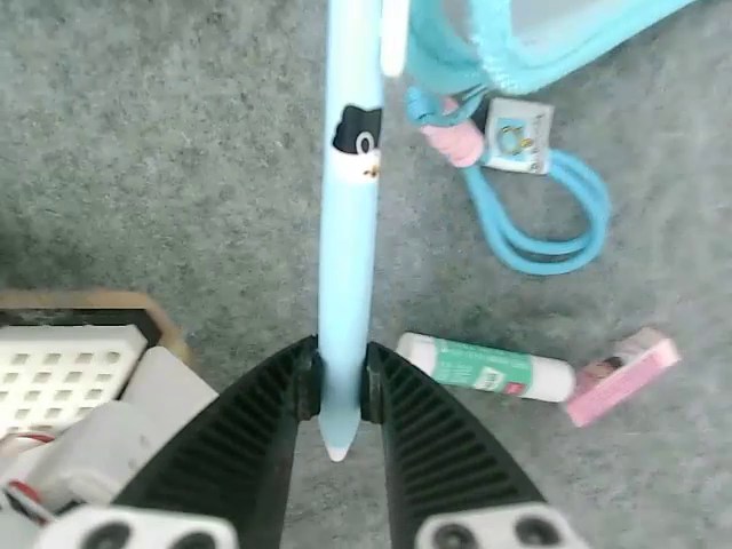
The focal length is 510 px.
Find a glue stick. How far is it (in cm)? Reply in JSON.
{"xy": [453, 363], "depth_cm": 22.1}
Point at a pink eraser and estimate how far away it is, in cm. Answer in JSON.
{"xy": [606, 382], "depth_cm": 24.7}
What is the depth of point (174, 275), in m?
0.206
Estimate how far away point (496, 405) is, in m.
0.253
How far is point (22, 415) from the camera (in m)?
0.195
